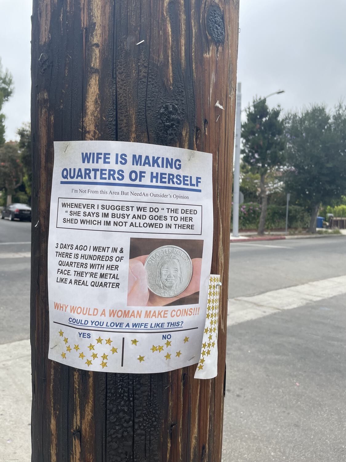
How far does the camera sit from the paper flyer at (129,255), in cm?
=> 78.2cm, roughly.
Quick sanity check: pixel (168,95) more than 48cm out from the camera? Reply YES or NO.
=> YES
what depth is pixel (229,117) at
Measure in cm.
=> 80.7cm.
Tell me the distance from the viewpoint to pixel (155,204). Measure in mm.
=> Depth: 782mm.
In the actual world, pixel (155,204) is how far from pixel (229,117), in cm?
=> Approximately 14.5cm.
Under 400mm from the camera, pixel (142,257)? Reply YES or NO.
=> NO
